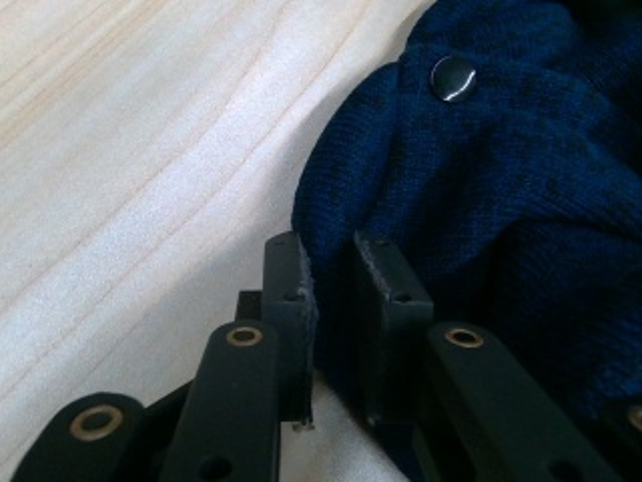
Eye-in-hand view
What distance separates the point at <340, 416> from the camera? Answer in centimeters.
10.8
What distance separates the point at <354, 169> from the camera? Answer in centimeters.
9.3
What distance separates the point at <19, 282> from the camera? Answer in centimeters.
10.1
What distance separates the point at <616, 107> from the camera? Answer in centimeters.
10.0
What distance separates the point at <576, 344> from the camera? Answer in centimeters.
7.2
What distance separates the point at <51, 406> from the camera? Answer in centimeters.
9.7
